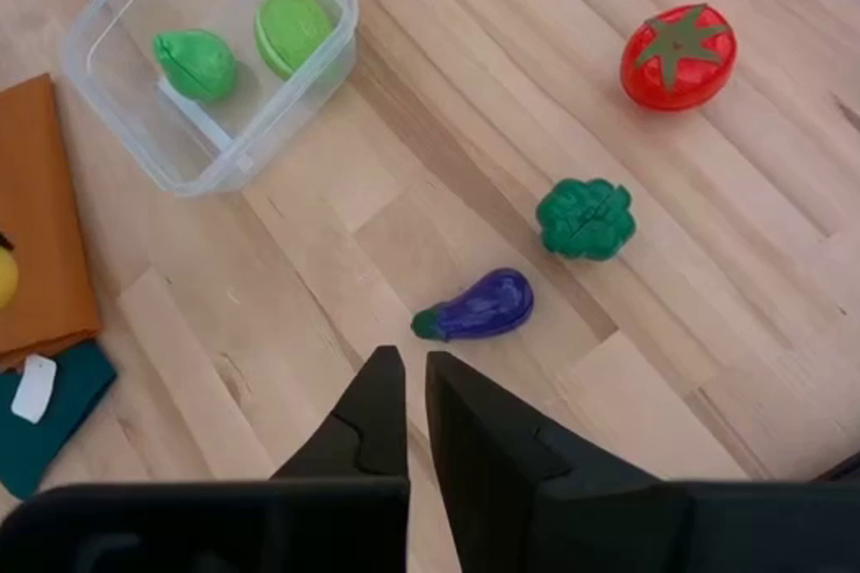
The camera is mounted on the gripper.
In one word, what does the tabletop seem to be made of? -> Wood
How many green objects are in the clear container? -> Two
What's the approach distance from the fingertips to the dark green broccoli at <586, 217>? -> 17.4 cm
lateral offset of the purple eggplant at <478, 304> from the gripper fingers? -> 6.0 cm to the right
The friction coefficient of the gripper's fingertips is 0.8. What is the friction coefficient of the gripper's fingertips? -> It is 0.8.
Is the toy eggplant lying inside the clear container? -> No, it's on the wooden surface.
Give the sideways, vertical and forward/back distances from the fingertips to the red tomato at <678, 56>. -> 15.8 cm to the right, 7.0 cm up, 20.5 cm forward
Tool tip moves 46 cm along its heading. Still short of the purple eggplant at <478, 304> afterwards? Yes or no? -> No
